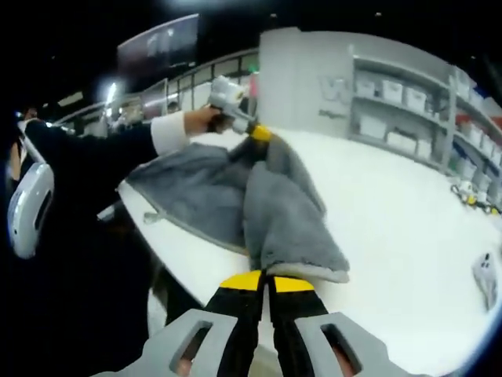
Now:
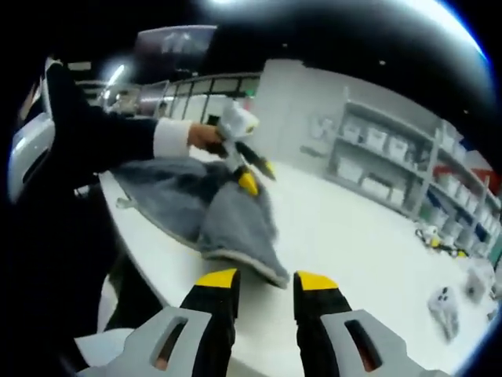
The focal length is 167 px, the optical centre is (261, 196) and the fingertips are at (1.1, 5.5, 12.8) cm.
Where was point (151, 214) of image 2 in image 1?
[186, 223]
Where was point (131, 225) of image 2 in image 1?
[165, 240]
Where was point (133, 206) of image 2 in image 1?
[164, 218]
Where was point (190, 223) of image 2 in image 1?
[231, 222]
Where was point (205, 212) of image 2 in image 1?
[242, 205]
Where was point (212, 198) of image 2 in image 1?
[245, 186]
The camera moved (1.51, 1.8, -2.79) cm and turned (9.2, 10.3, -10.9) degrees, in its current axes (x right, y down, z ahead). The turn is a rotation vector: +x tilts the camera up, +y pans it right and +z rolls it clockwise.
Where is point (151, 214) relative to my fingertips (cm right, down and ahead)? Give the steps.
In image 1: (186, 223)
Lens distortion: too large to triangulate
Estimated depth: about 22.5 cm
Right of the camera: about -17.7 cm
Down from the camera: about 3.0 cm
Offset = (right, down, depth) - fingertips = (-17.7, 3.0, 22.5) - (1.1, 5.5, 12.8) = (-18.8, -2.5, 9.7) cm
Between the fingers? no
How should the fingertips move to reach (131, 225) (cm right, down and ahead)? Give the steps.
In image 1: (165, 240)
Lens distortion: too large to triangulate
Estimated depth: about 18.9 cm
Right of the camera: about -19.4 cm
Down from the camera: about 4.3 cm
Offset = (right, down, depth) - fingertips = (-19.4, 4.3, 18.9) - (1.1, 5.5, 12.8) = (-20.5, -1.2, 6.1) cm
Between the fingers? no
